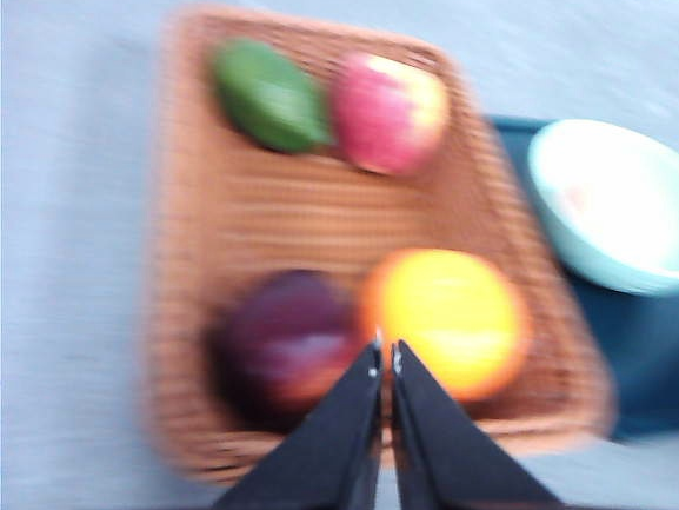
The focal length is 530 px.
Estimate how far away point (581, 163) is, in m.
0.415
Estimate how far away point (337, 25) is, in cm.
38.5
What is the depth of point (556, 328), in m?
0.272
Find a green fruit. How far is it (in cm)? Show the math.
Pixel: (270, 94)
Opposite edges: (213, 55), (326, 143)
Size in the image = √((326 - 213)² + (143 - 55)²) = 143 px
Real size ≈ 9.2 cm
Distance from the camera = focal length · real size / size in the image = 530 · 9.2 / 143 = 34.1 cm
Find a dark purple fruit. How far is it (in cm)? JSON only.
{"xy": [288, 343], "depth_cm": 21.8}
